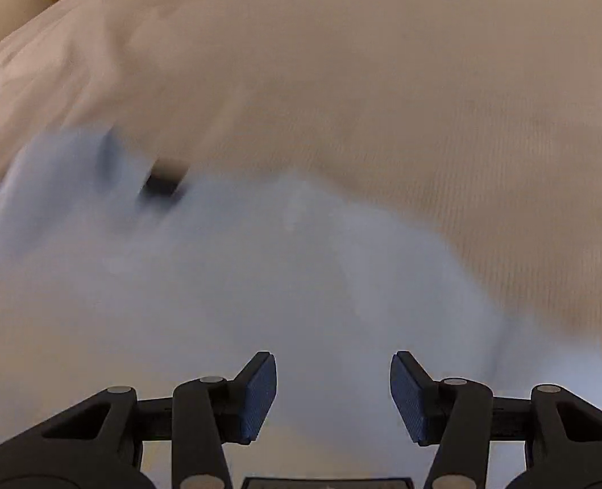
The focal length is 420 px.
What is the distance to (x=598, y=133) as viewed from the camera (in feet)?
0.965

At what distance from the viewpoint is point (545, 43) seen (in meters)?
0.388

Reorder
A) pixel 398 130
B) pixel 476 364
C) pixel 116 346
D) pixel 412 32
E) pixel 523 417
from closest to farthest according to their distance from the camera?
1. pixel 523 417
2. pixel 476 364
3. pixel 116 346
4. pixel 398 130
5. pixel 412 32

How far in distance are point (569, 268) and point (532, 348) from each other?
0.219 ft

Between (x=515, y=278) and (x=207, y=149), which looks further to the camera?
(x=207, y=149)

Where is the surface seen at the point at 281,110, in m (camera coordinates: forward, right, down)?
(0.370, -0.019, -0.120)

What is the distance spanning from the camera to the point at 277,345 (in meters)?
0.237

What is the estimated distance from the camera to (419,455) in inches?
7.23

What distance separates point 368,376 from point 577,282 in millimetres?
143

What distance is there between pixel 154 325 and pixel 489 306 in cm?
20.4

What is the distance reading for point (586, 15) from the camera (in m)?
0.430

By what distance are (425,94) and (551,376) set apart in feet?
0.870

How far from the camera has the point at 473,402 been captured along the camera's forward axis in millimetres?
83

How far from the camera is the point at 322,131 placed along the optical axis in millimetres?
345

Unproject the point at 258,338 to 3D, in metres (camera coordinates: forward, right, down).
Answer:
(0.242, -0.024, 0.054)

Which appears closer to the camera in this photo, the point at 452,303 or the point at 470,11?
the point at 452,303

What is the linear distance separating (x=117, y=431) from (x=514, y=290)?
227 mm

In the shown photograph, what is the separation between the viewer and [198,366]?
0.235 meters

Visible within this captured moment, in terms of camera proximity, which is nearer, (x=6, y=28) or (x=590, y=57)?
(x=590, y=57)

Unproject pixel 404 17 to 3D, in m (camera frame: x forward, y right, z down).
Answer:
(0.447, 0.119, -0.272)

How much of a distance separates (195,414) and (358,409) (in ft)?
0.469

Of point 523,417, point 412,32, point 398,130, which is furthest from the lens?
point 412,32

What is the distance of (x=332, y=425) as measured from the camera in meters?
0.203
